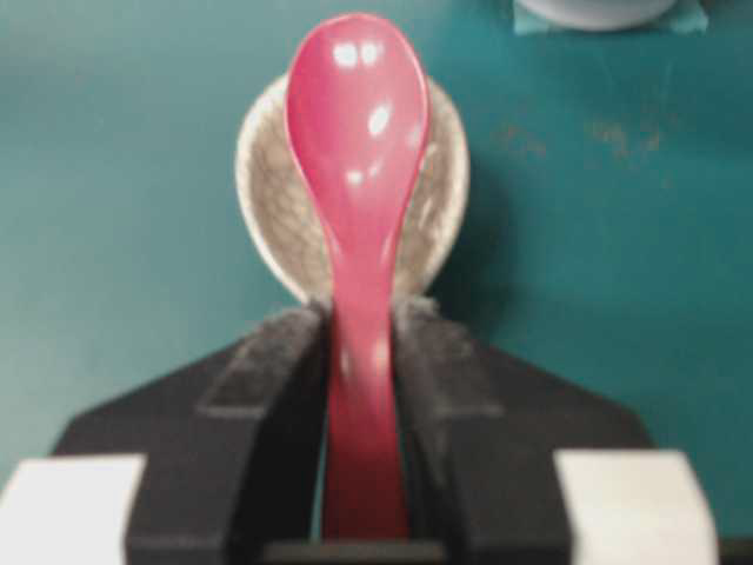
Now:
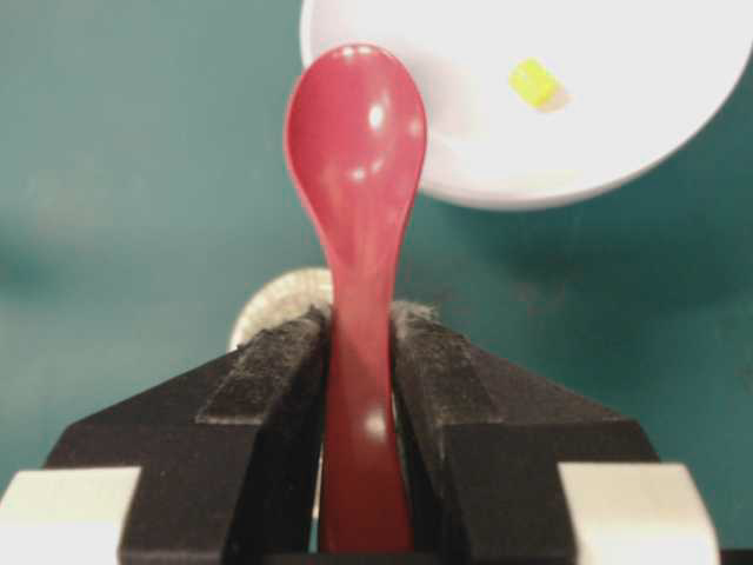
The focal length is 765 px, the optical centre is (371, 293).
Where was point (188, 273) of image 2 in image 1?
[190, 99]
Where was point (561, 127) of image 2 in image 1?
out of view
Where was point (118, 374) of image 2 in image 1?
[82, 196]
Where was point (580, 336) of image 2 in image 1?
[682, 180]
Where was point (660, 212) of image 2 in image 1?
out of view
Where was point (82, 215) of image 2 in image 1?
[66, 39]
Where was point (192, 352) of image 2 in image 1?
[184, 177]
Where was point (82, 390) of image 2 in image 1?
[32, 211]
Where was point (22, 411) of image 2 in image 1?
out of view
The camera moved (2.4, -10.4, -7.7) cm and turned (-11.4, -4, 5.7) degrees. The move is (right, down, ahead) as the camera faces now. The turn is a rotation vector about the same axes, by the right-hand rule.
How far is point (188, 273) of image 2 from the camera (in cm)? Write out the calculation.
Match in image 1: (190, 99)
Lens distortion: small
Without the rotation = (190, 99) rotated by (11.4, 4, -5.7) degrees = (208, -51)
Shift in y = -51 − 273 = -324 px
Pixels from centre = -51 − 293 = -344 px
Depth = (focal length × move down − pixels from centre × move ahead) / shift = (765 × (-10.4) − (-344) × (-7.7)) / (-324) = (-7956 − 2648.8) / (-324) = -10604.8 / (-324) = 32.7 cm
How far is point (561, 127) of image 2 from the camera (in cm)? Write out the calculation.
Match in image 1: out of view, so can't triangulate
Estimated depth ≈ 30.4 cm
